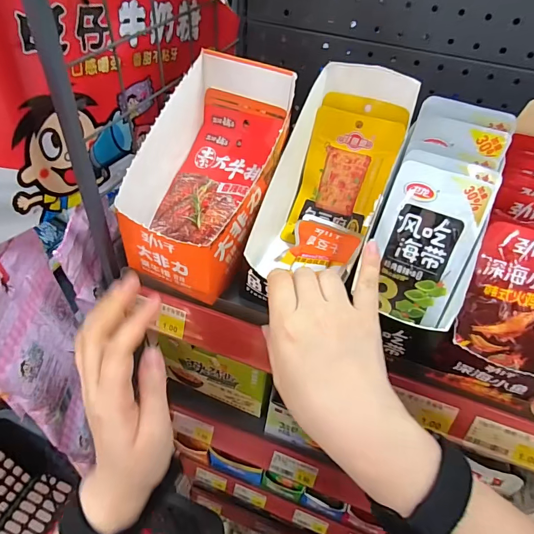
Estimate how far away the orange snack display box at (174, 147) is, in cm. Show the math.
Endpoints: (246, 58), (156, 280)
Physical size ≈ 21.0 cm
Size in the image = √((246 - 156)² + (280 - 58)²) = 240 px
Focal length ≈ 380 px
Depth = focal length × physical size / size in the image = 380 × 21.0 / 240 = 33.2 cm
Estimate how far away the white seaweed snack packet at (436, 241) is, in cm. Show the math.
Endpoints: (455, 160), (396, 320)
Physical size ≈ 13.1 cm
Size in the image = √((455 - 396)² + (320 - 160)²) = 171 px
Depth = focal length × physical size / size in the image = 380 × 13.1 / 171 = 29.1 cm
